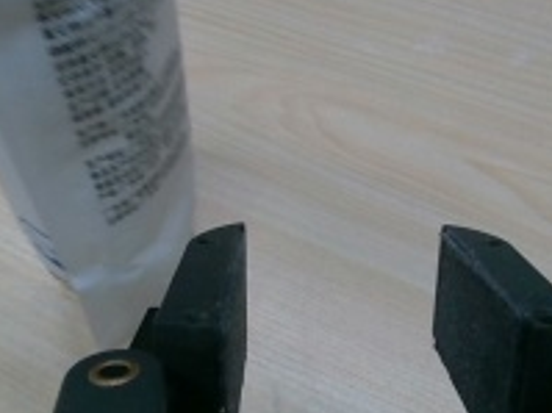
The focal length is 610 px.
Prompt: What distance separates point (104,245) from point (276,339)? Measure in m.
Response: 0.062m.

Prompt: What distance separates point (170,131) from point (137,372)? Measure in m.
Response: 0.091m.

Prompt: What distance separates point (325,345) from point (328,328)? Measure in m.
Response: 0.006m.

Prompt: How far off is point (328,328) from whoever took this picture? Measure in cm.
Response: 18.4cm.

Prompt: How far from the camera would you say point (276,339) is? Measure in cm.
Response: 18.1cm.

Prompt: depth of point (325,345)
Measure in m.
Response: 0.180m.

